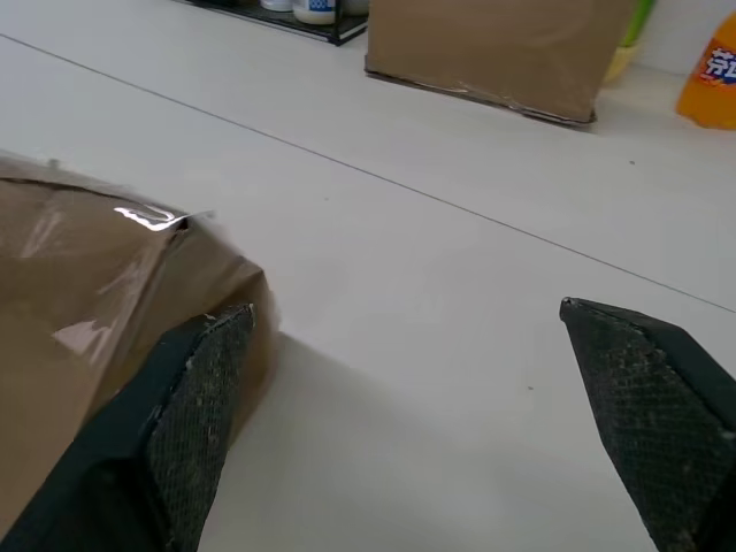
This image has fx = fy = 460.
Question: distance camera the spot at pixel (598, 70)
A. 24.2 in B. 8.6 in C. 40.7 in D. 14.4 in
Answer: D

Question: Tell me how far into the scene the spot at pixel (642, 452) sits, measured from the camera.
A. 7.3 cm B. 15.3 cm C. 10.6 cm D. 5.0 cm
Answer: A

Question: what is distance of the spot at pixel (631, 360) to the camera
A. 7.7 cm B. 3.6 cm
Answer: A

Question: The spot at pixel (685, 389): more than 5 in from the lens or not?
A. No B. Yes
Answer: A

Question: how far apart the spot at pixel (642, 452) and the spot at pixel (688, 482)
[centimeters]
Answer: 1.0 cm.

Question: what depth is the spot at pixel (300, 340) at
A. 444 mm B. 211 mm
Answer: B

